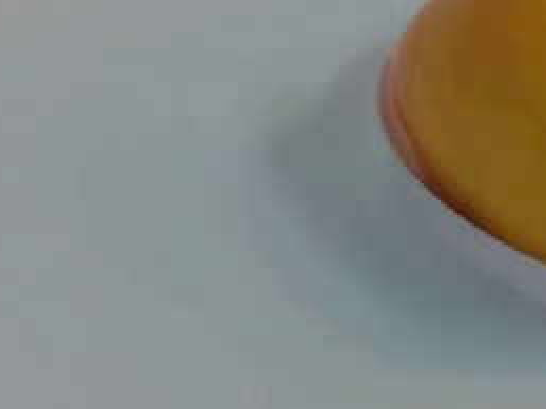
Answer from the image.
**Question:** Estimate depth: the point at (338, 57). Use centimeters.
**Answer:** 41.8 centimeters

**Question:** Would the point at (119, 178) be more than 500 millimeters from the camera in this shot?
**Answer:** no

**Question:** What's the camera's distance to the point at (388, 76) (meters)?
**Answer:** 0.357 meters

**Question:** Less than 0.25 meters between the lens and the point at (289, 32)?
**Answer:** no

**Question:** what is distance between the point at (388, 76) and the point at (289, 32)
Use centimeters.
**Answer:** 8.2 centimeters

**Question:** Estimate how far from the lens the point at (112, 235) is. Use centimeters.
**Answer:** 34.9 centimeters

